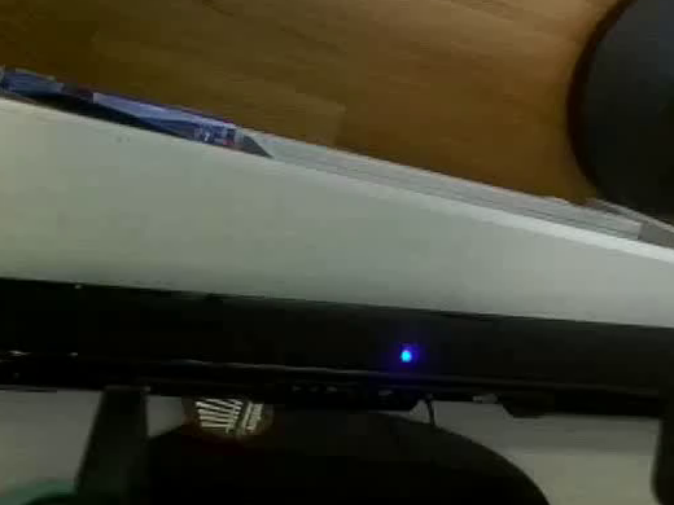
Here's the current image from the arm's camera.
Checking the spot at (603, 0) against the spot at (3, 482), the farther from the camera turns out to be the spot at (603, 0).
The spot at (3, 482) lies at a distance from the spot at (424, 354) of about 0.34m.
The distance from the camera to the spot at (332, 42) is 1.38m.
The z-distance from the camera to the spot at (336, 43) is 1.38m.
